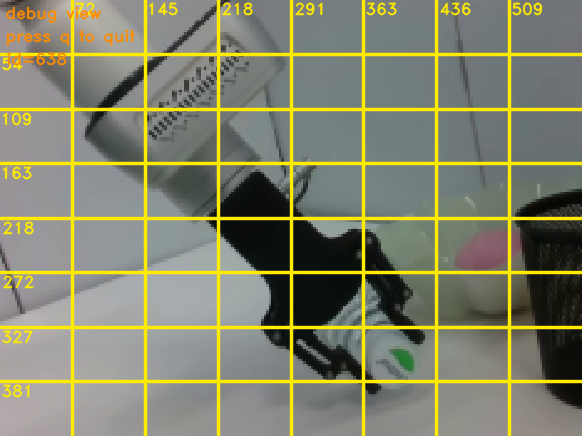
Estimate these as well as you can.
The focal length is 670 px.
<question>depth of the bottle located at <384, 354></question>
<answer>~41.0 cm</answer>
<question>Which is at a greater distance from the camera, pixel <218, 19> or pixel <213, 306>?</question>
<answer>pixel <213, 306></answer>
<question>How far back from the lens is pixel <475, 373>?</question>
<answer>~43.1 cm</answer>
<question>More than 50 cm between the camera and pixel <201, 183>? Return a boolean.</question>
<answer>false</answer>
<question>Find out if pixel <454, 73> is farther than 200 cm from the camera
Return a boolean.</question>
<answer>false</answer>
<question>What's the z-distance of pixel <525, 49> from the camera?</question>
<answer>~59.0 cm</answer>
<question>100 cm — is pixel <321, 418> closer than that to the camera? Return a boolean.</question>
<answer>true</answer>
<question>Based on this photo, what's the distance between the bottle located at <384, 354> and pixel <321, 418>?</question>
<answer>~5.8 cm</answer>
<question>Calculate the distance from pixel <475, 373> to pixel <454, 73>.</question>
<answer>~34.3 cm</answer>
